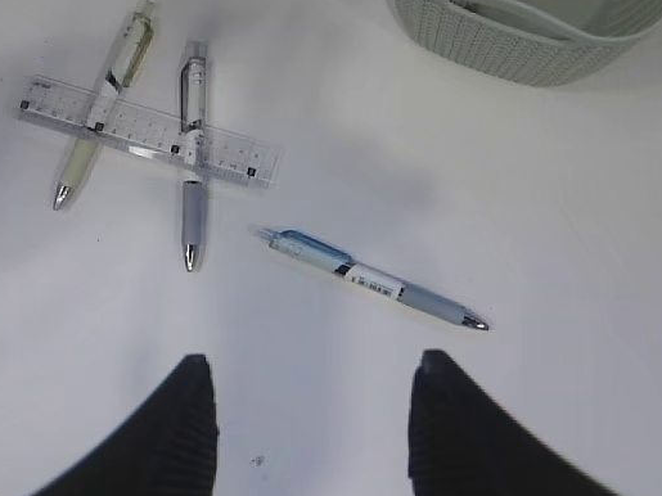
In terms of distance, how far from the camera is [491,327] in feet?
1.240

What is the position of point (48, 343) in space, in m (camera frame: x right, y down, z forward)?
(-0.169, 0.057, 0.376)

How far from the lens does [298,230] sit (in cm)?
38.9

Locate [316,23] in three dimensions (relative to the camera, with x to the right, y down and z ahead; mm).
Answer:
(-9, -148, 414)

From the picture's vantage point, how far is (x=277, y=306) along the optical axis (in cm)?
38.0

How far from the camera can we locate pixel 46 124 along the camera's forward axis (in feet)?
1.301

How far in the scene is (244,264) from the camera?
0.385 m

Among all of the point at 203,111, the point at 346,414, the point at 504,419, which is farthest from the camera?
the point at 203,111

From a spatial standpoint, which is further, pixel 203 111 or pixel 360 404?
pixel 203 111

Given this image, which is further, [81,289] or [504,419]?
[81,289]

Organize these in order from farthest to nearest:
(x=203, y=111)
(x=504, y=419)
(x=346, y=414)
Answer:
(x=203, y=111), (x=346, y=414), (x=504, y=419)

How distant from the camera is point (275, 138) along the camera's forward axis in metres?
0.400

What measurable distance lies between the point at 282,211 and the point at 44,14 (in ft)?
0.686

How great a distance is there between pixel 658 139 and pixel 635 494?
0.690 ft

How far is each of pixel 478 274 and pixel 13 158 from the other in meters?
0.300

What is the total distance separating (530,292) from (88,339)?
0.266 m

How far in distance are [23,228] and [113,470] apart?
353 mm

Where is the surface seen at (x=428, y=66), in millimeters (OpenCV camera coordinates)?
(63, -117, 408)

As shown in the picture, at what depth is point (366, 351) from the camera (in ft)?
1.231

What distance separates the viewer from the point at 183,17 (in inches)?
16.32

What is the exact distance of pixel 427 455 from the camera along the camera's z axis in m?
0.106

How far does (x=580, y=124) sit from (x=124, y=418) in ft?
1.084

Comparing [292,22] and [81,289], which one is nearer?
[81,289]
